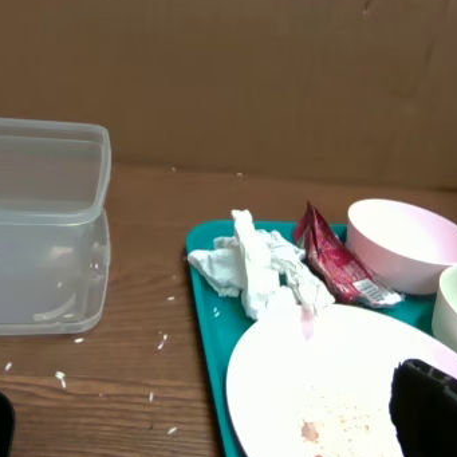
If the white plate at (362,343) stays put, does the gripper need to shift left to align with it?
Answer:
No.
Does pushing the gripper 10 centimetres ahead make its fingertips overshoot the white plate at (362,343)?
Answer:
No.
